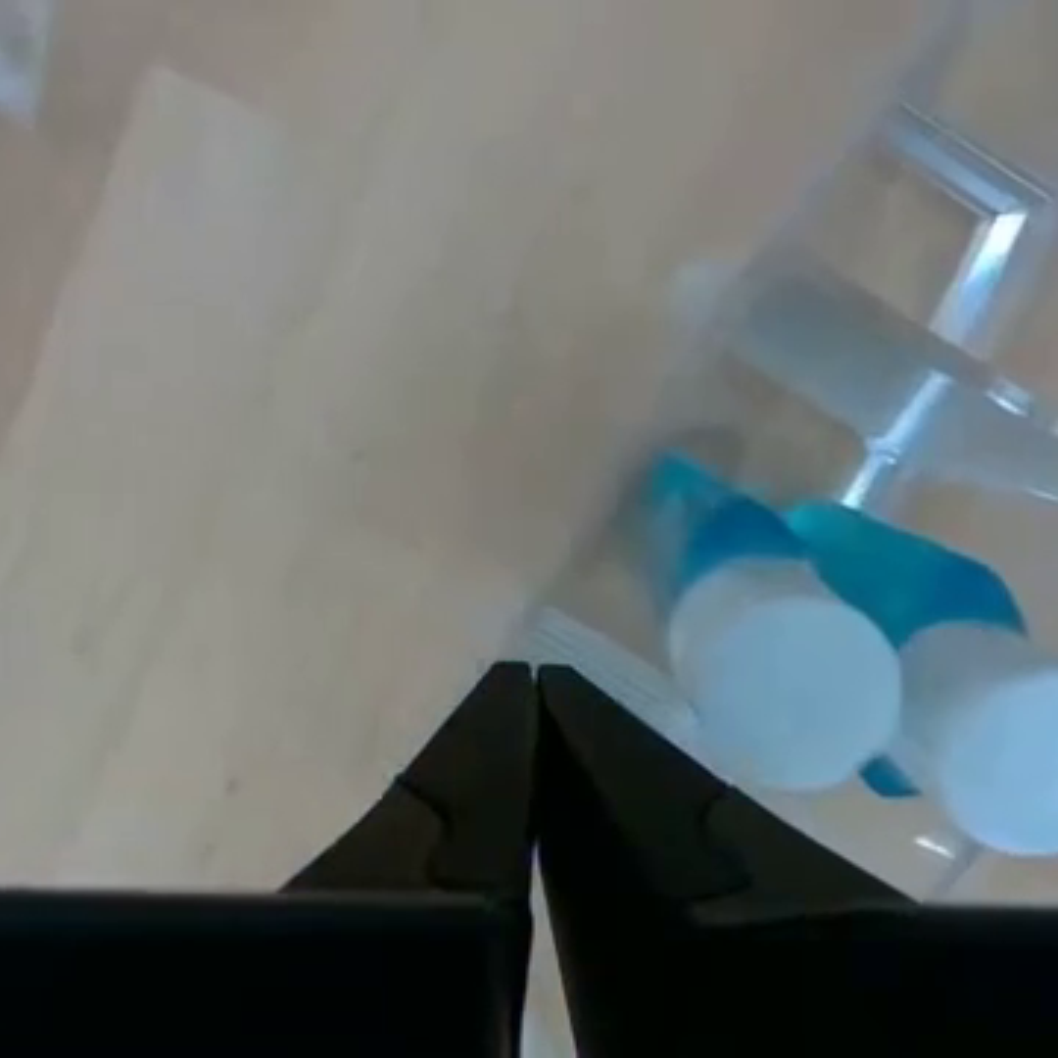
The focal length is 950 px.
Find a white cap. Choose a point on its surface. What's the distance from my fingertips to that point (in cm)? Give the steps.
Where the fingertips would meet: at (525, 704), depth ~ 11.0 cm
White cap: at (786, 662), depth ~ 10.4 cm
Ahead = object depth - fingertip depth = 10.4 - 11.0 = -0.6 cm
Right of the fingertips ~ 2.8 cm
Down from the fingertips ~ -0.5 cm
Distance = sqrt(ahead**2 + right**2 + down**2) = sqrt((-0.6)**2 + 2.8**2 + (-0.5)**2) = 2.9 cm
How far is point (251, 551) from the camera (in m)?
0.20
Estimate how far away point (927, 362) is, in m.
0.19
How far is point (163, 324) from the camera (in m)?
0.19
